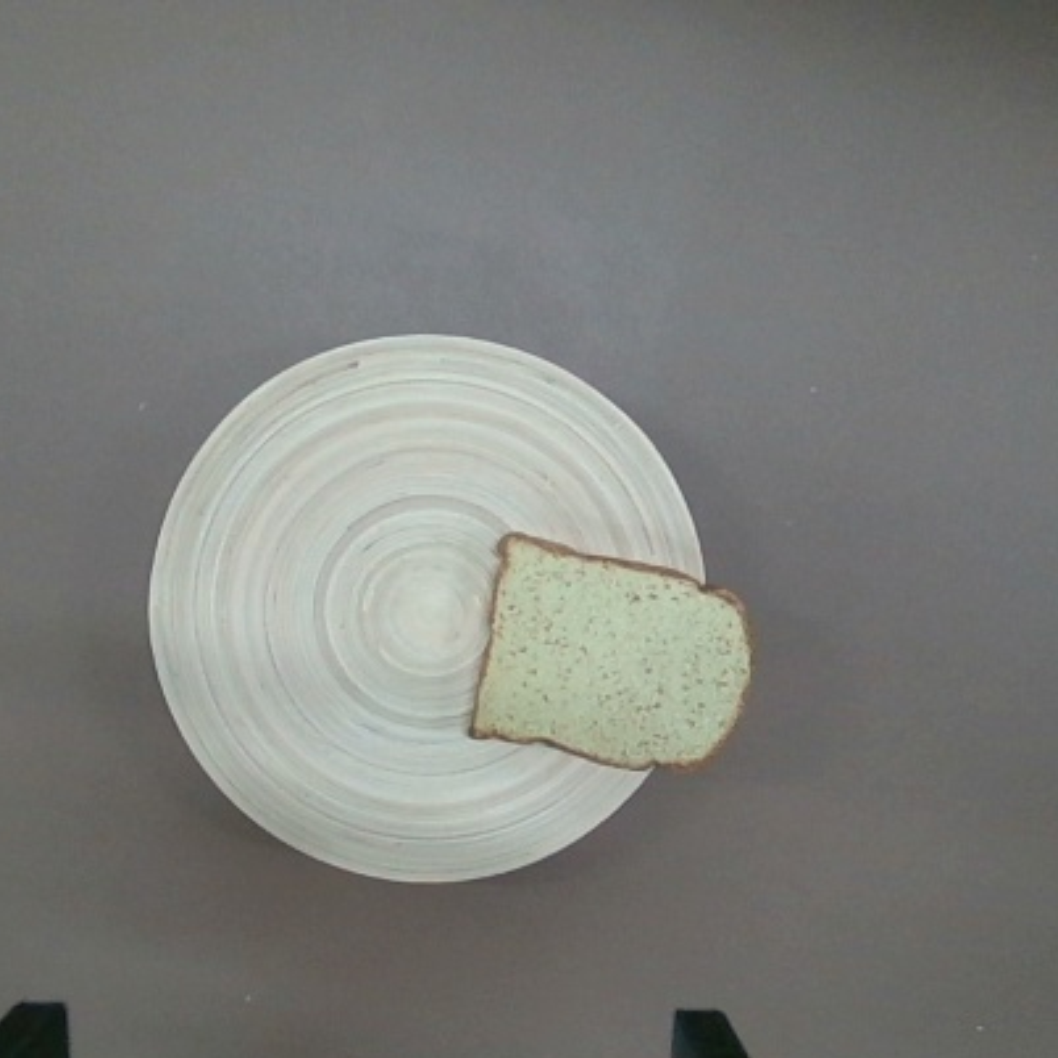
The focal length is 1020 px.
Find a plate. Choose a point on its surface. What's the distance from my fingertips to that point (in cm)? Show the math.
Where the fingertips would meet: pixel (375, 1029), depth ~ 16.4 cm
Plate: pixel (353, 632), depth ~ 57.9 cm
Ahead = object depth - fingertip depth = 57.9 - 16.4 = 41.5 cm
Right of the fingertips ~ -3.8 cm
Down from the fingertips ~ -6.8 cm
Total distance = sqrt(ahead**2 + right**2 + down**2) = sqrt(41.5**2 + (-3.8)**2 + (-6.8)**2) = 42.2 cm
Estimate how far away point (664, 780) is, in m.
0.61
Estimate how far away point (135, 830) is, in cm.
60.9
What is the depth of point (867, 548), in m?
0.58
